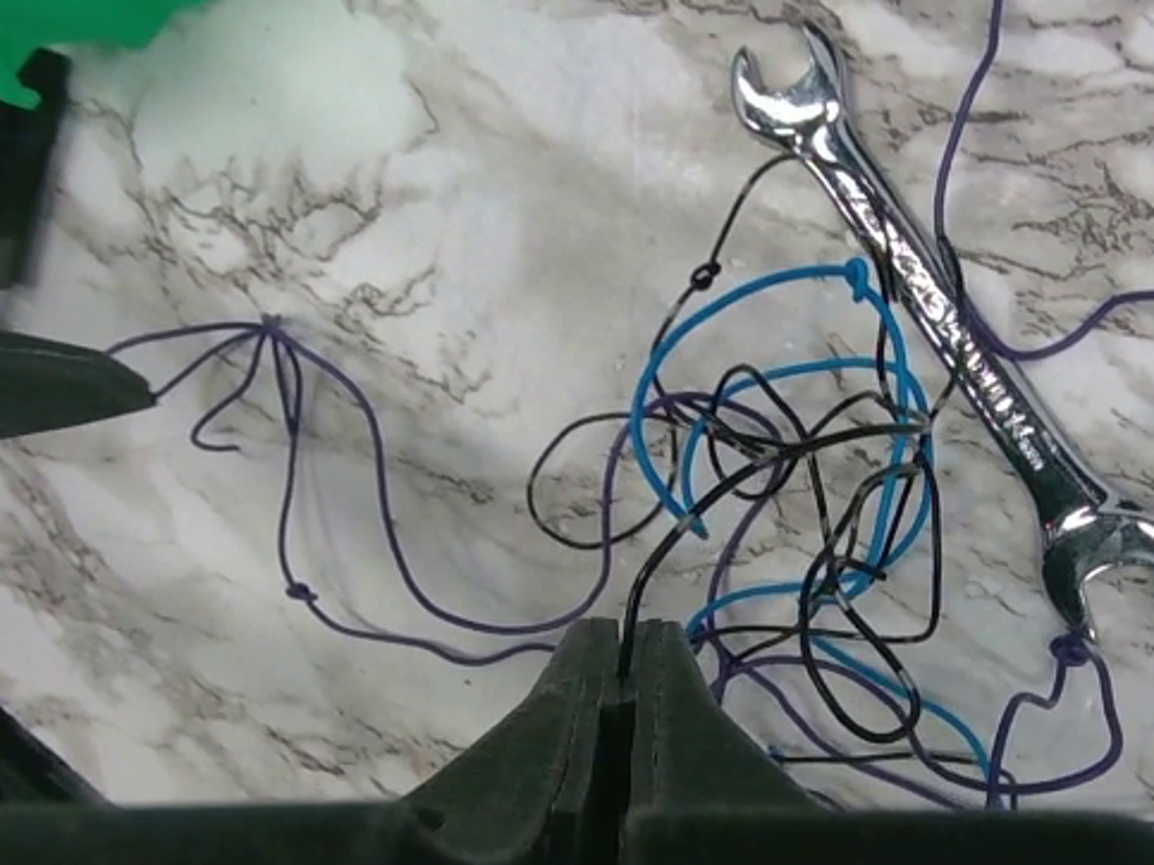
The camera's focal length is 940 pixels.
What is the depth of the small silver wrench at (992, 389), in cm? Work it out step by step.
Physical size ≈ 12.3 cm
Endpoints: (780, 91), (1118, 566)
Size in pixels = √((1118 - 780)² + (566 - 91)²) = 583 px
Depth = focal length × physical size / size in pixels = 940 × 12.3 / 583 = 19.8 cm
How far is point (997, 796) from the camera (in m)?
0.206
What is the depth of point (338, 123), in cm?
25.0
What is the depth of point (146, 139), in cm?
27.6
